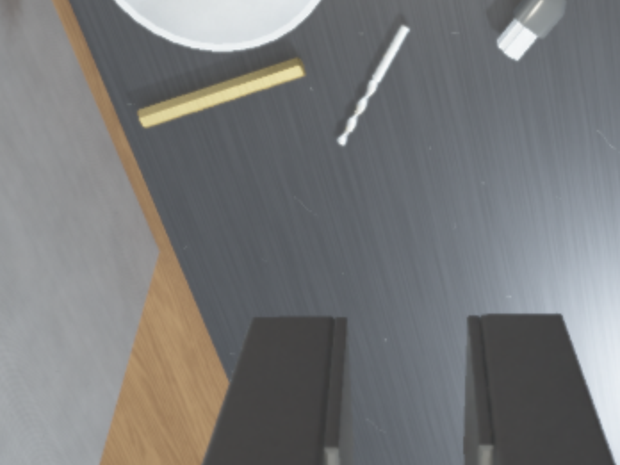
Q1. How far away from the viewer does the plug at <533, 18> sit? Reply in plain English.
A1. Relative to the camera, the plug at <533, 18> sits at a depth of 45.5 centimetres.

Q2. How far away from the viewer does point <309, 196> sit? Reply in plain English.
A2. Relative to the camera, point <309, 196> sits at a depth of 52.6 centimetres.

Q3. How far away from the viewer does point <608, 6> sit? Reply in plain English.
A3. Relative to the camera, point <608, 6> sits at a depth of 46.5 centimetres.

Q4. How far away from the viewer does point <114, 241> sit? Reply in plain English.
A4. Relative to the camera, point <114, 241> sits at a depth of 137.8 centimetres.

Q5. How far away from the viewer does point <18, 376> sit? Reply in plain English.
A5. Relative to the camera, point <18, 376> sits at a depth of 104.7 centimetres.

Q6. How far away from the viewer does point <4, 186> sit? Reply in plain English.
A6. Relative to the camera, point <4, 186> sits at a depth of 110.7 centimetres.

